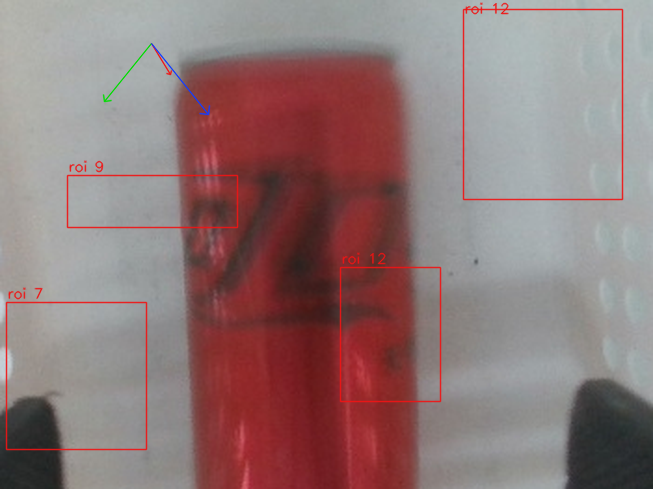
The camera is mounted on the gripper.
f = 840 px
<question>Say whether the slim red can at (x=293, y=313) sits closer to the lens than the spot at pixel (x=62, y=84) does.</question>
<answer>yes</answer>
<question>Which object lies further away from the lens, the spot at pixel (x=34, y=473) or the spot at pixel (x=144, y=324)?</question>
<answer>the spot at pixel (x=144, y=324)</answer>
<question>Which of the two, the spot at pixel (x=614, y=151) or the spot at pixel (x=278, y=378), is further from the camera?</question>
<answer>the spot at pixel (x=614, y=151)</answer>
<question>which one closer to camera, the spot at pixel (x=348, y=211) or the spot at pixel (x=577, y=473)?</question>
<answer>the spot at pixel (x=577, y=473)</answer>
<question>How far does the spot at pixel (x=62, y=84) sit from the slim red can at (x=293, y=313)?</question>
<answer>approx. 9 cm</answer>
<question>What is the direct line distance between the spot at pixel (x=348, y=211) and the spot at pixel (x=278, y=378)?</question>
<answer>approx. 4 cm</answer>
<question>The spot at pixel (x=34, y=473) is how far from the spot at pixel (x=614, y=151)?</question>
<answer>approx. 18 cm</answer>
